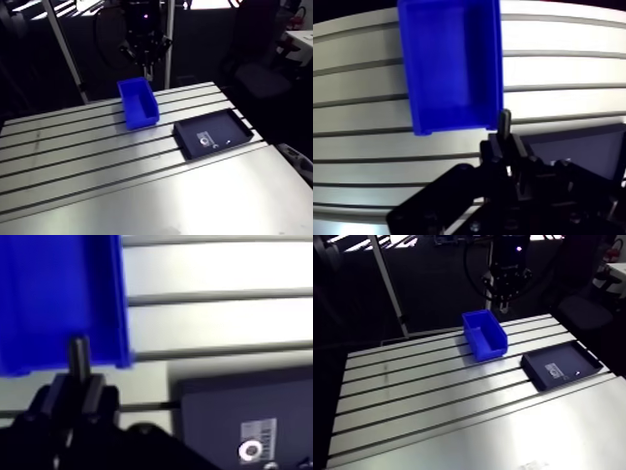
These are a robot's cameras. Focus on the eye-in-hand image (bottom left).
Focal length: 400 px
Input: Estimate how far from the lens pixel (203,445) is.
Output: 0.376 meters.
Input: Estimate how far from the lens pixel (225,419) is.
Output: 0.366 meters.
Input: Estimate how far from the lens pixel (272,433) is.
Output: 0.374 meters.
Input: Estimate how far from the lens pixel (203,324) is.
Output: 0.339 meters.
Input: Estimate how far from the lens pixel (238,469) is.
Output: 0.389 meters.
